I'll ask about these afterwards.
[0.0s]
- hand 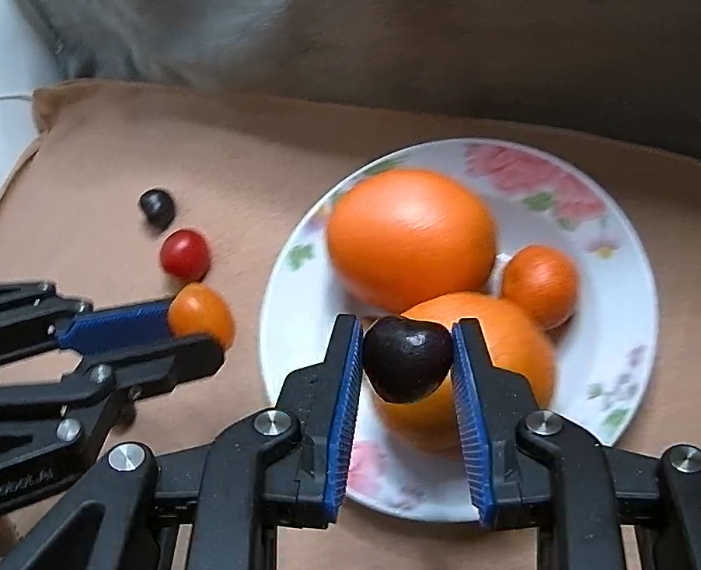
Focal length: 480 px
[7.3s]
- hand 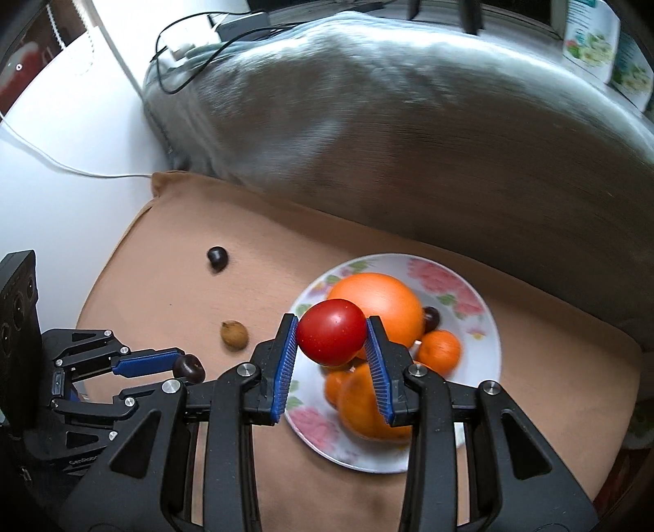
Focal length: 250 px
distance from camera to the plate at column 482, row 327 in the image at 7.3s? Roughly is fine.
0.17 m
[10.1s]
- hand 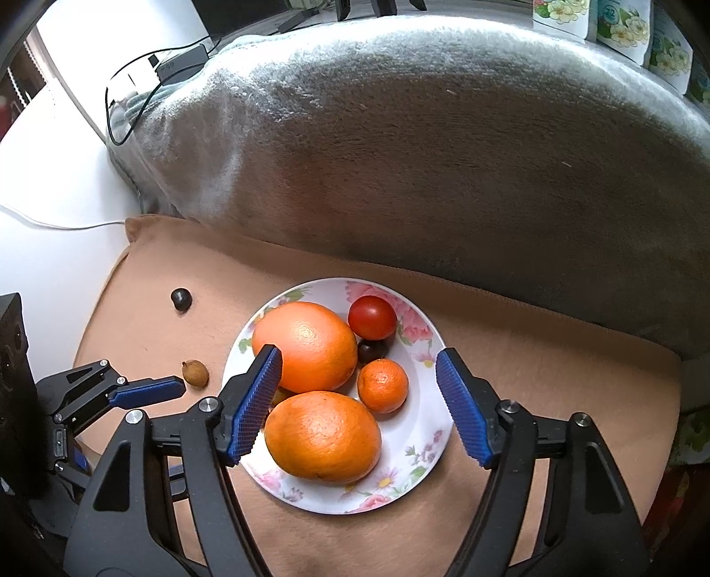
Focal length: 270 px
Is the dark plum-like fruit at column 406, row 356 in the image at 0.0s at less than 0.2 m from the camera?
yes
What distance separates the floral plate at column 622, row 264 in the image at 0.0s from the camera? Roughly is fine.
0.18 m
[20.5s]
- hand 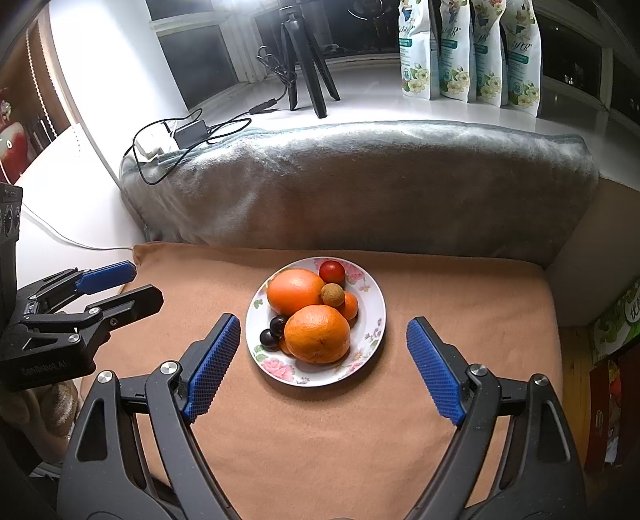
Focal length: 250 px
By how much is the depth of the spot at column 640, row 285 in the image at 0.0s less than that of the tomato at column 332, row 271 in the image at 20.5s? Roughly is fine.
0.14 m
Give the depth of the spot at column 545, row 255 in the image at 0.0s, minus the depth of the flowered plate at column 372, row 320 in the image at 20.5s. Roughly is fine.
-0.09 m
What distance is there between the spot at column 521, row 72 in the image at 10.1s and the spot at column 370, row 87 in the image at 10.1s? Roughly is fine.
0.06 m
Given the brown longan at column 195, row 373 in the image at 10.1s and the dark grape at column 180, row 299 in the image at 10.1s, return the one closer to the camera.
the brown longan
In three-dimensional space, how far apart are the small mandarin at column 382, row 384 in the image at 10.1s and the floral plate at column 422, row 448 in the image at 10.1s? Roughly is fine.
0.05 m
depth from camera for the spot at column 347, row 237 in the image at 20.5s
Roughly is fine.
0.34 m
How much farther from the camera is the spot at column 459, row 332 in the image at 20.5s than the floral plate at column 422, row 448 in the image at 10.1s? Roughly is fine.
0.11 m
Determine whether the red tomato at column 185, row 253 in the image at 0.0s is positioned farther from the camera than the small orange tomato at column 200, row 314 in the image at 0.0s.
yes
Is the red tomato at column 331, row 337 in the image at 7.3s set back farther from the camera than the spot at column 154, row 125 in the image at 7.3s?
no
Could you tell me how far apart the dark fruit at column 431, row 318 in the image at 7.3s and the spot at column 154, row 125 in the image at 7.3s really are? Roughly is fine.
0.51 m
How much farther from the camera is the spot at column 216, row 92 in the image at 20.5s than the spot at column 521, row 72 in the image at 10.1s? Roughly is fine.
0.67 m
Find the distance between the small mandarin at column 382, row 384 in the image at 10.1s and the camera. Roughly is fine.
0.16 m
